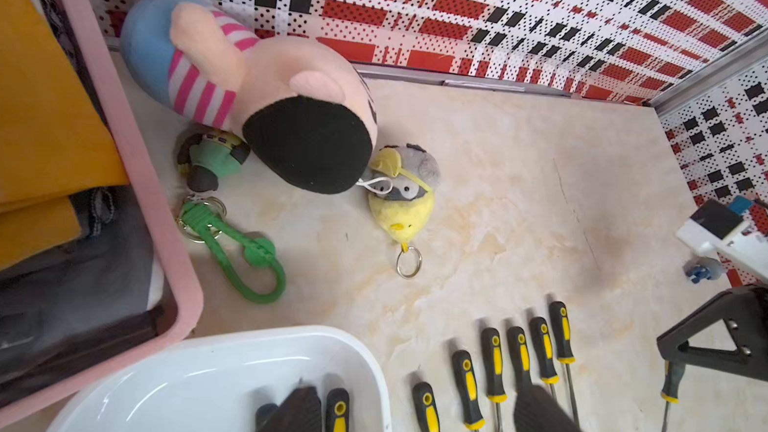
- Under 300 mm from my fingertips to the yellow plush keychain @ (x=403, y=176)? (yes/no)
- yes
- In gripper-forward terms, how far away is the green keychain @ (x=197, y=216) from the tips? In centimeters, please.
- approximately 15.3 cm
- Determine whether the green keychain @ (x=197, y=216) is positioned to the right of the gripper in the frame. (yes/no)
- no
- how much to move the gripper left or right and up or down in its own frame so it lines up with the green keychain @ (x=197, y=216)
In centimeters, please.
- 15.9 cm to the left, 2.1 cm down
